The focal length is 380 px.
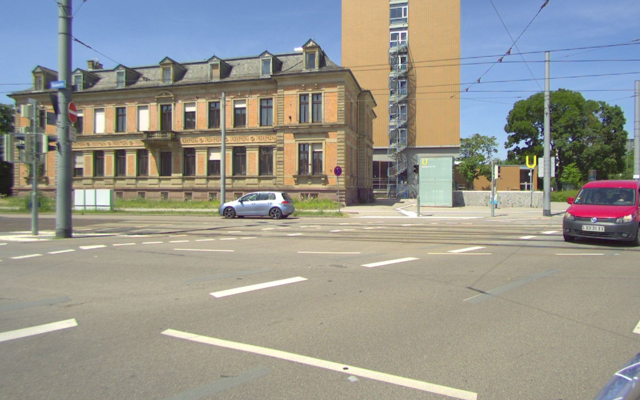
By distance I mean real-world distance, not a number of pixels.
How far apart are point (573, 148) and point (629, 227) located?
263 ft

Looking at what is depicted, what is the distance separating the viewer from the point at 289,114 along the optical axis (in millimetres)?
32338

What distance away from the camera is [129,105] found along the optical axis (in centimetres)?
3723

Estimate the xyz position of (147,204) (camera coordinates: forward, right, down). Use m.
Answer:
(32.40, -14.68, 0.39)

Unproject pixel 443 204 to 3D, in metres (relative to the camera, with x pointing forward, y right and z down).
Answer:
(31.87, 10.36, 0.36)

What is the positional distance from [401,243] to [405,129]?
161ft

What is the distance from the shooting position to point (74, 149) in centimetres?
3894

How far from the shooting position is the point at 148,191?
36.8 m

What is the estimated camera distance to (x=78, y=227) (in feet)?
52.5

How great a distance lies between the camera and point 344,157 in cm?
3120

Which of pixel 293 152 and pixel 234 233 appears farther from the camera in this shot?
pixel 293 152

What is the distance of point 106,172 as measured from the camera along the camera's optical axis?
3810 centimetres

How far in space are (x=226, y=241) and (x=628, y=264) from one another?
30.1 ft

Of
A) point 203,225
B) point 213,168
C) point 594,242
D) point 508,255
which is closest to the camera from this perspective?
point 508,255

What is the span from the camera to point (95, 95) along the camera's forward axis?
38049 millimetres

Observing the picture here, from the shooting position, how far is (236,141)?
34378mm

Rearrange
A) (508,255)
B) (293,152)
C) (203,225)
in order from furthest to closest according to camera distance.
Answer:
1. (293,152)
2. (203,225)
3. (508,255)

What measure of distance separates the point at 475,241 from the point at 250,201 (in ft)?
40.6

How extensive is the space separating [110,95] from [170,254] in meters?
36.1

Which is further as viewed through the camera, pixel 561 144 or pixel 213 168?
pixel 561 144

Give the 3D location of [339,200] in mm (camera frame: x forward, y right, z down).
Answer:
(31289, 1604, 81)

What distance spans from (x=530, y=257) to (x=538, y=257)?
16cm

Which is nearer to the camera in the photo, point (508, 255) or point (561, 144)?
point (508, 255)
